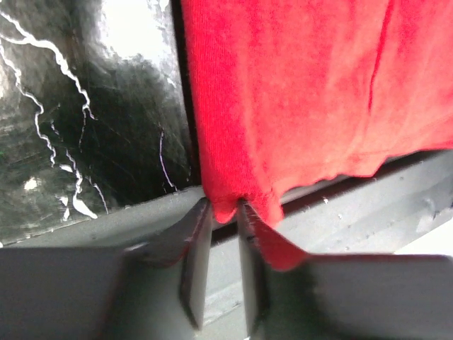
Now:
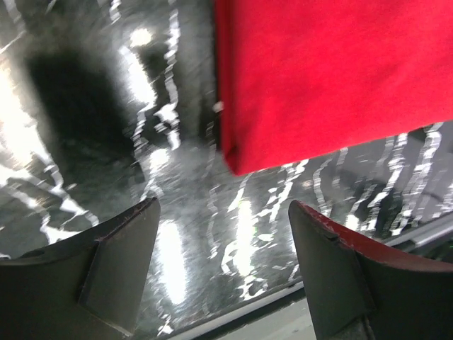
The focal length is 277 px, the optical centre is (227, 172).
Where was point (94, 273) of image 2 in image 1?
on the gripper
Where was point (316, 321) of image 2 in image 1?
on the gripper
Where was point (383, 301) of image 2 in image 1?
on the gripper
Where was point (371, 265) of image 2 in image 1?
on the gripper
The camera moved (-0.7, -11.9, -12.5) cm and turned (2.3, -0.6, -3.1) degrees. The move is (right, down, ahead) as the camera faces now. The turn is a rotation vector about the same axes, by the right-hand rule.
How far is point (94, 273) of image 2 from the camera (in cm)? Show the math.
Match in image 1: it moves with the camera, so can't triangulate
Depth by eye ≈ 7.7 cm
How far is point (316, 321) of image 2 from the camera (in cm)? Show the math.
Match in image 1: it moves with the camera, so can't triangulate
Depth by eye ≈ 10.9 cm
